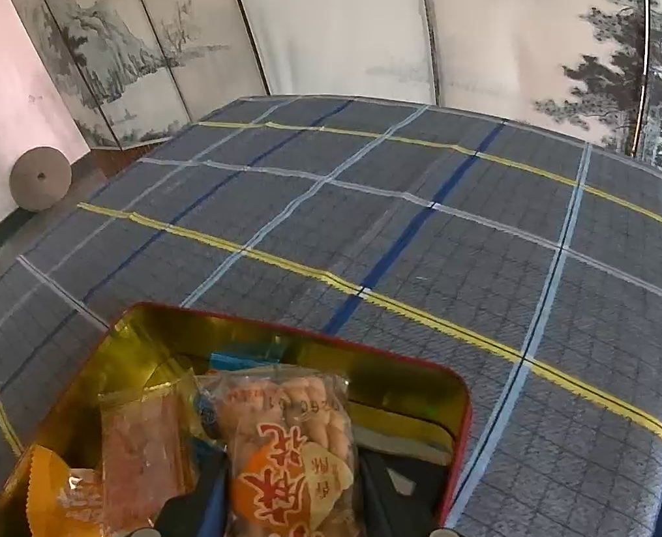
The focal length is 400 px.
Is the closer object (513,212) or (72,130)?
(513,212)

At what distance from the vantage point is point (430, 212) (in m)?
0.297

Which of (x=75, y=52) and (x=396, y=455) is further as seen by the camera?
(x=75, y=52)

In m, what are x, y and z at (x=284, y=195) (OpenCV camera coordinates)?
(-0.040, -0.064, 0.347)

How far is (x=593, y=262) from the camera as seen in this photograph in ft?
0.774

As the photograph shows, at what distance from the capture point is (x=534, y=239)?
0.260 meters

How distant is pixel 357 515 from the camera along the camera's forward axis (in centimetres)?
9.1

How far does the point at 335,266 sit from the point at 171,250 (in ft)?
0.476

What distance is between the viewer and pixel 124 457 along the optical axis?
0.136 meters

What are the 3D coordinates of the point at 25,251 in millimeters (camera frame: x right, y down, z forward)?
(-382, -44, 402)

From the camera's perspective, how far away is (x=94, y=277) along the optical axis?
1.028 ft

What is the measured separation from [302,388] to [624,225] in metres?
0.298

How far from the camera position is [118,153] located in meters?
1.769

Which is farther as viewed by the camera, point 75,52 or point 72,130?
point 72,130

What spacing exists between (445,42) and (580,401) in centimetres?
89.9

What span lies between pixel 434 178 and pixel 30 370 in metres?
0.367

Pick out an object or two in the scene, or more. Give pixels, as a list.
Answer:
- tin [454,419]

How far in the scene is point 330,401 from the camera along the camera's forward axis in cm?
12.0
